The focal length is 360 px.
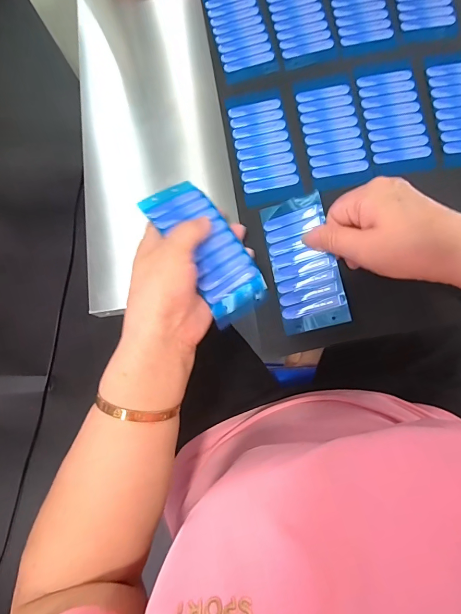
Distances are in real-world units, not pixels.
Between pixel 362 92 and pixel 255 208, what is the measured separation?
0.513ft

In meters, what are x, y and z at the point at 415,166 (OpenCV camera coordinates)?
(0.173, -0.132, 0.335)

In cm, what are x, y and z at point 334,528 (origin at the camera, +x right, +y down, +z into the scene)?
(5.4, 11.4, 18.5)

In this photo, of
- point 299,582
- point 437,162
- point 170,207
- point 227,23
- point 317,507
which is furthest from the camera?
point 227,23

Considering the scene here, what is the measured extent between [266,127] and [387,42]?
151 millimetres

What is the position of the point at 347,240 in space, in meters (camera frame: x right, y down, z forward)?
(0.088, -0.050, 0.272)

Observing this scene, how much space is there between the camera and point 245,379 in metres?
0.464

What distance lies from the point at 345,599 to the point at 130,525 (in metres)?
0.162

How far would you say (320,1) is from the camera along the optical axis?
37.1cm

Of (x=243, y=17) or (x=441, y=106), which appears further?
(x=243, y=17)

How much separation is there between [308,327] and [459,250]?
12.0 cm

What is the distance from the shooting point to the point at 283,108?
35.0cm

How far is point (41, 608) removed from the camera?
0.235 metres

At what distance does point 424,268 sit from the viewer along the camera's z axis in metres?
0.246

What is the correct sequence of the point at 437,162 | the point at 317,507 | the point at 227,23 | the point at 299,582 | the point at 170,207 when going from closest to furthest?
the point at 299,582
the point at 317,507
the point at 170,207
the point at 437,162
the point at 227,23

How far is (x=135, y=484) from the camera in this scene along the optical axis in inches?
10.08

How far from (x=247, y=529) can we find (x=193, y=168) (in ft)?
2.069

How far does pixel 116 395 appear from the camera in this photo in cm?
24.5

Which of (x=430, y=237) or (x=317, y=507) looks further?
(x=430, y=237)

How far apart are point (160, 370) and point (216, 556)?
116 mm

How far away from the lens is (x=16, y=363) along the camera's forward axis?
1.006m

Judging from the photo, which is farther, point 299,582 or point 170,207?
point 170,207

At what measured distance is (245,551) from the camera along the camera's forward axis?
18.0 centimetres
